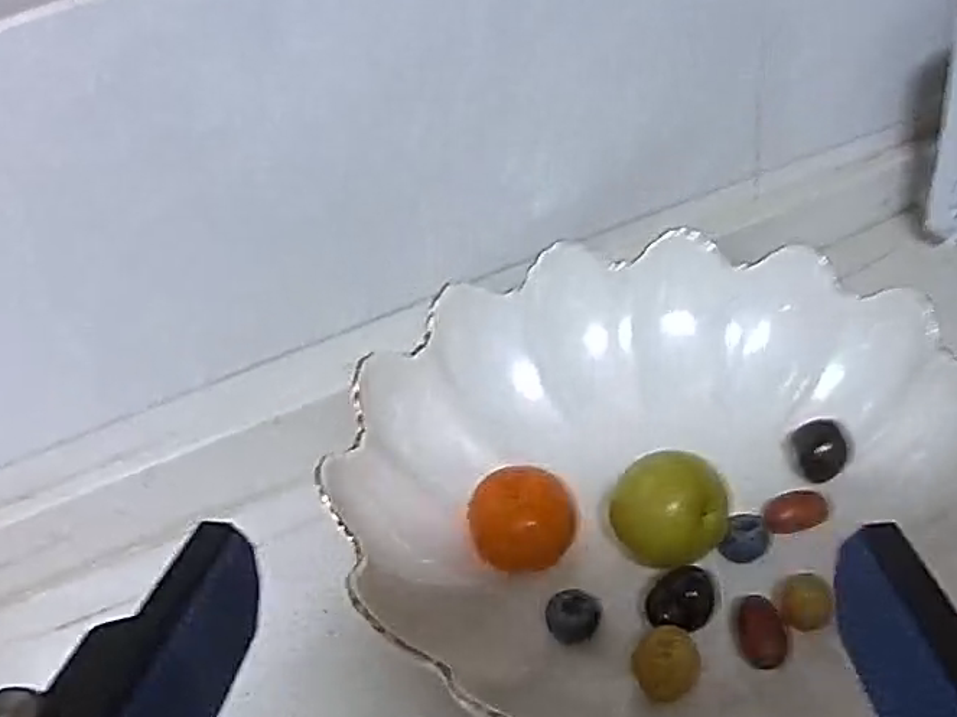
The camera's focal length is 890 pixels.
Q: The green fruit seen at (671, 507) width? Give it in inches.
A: 1.9in.
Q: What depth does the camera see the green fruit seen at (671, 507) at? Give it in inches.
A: 13.3in.
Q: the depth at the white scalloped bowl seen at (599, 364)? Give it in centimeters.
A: 44.2cm.
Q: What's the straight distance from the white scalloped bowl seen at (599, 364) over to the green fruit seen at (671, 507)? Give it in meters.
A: 0.118m.
